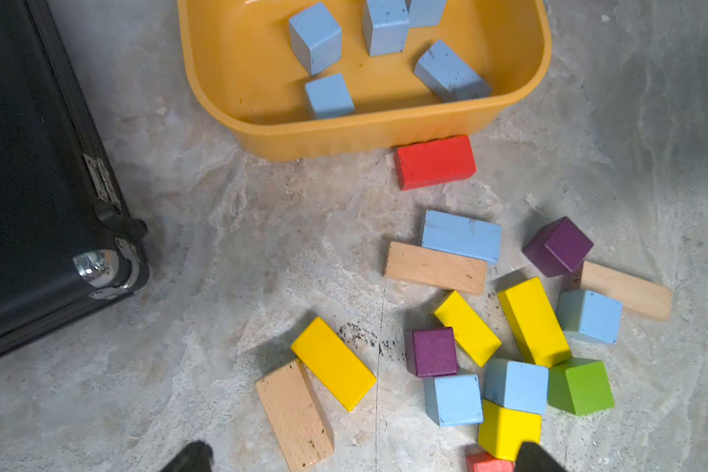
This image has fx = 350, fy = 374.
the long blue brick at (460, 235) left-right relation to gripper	right
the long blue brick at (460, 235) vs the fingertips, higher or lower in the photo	higher
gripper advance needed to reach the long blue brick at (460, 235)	181 millimeters
